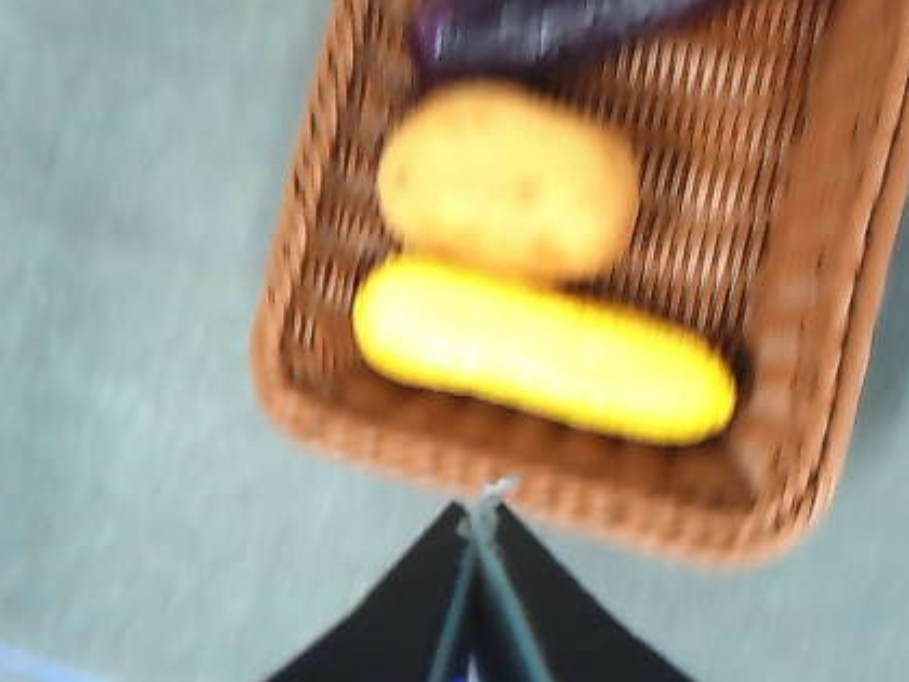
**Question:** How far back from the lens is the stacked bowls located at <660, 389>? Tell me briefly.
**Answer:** The camera can't see the stacked bowls from here.

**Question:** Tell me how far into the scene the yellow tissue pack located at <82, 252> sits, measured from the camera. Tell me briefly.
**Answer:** I'd need a view that shows the yellow tissue pack, and this one doesn't.

